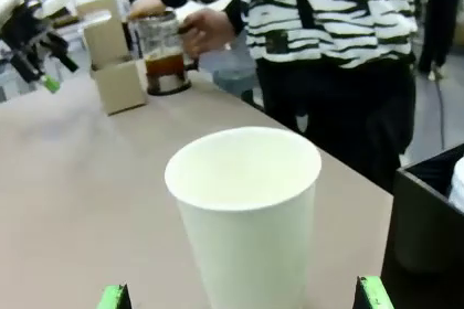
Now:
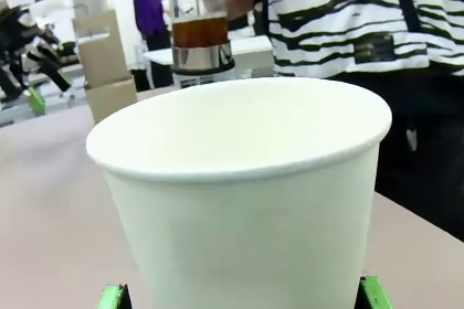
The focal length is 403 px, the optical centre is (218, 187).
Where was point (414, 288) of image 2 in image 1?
[362, 239]
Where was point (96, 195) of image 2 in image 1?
[115, 167]
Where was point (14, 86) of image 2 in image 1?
[33, 73]
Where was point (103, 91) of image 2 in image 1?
[109, 72]
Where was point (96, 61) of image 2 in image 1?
[100, 42]
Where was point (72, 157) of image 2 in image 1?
[82, 131]
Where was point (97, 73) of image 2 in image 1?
[101, 53]
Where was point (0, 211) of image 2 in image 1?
[32, 185]
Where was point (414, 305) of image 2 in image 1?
[361, 250]
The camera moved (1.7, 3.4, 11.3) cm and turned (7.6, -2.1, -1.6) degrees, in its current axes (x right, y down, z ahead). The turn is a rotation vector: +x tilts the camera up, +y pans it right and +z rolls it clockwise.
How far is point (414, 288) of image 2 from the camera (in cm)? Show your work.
Match in image 1: (362, 239)
Lens distortion: too large to triangulate
Estimated depth ≈ 25.9 cm
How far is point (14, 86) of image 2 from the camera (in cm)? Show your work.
Match in image 1: (33, 73)
Lens distortion: too large to triangulate
Estimated depth ≈ 54.9 cm
